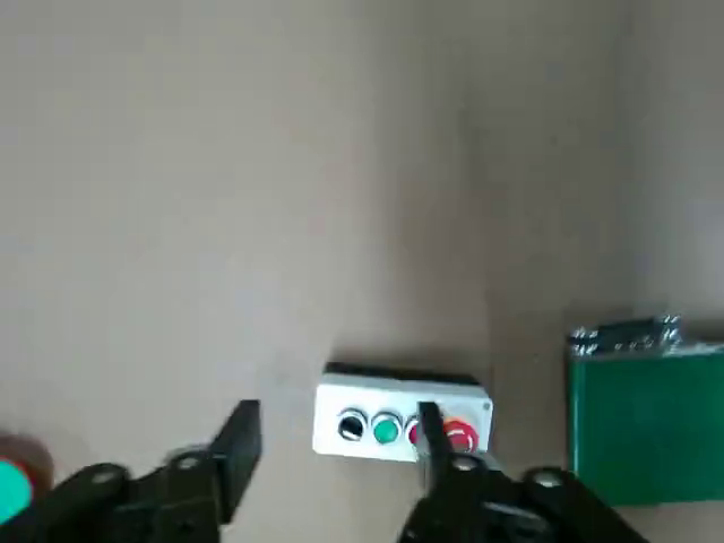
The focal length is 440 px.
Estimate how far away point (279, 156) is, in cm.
45.7
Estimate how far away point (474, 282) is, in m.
0.47
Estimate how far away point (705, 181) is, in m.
0.46
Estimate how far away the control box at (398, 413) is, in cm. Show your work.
Actual size ≈ 17.0 cm
Edge pixels: (315, 406), (491, 422)
Apparent size = √((491 - 315)² + (422 - 406)²) = 177 px
Depth = focal length × actual size / apparent size = 440 × 17.0 / 177 = 42.3 cm
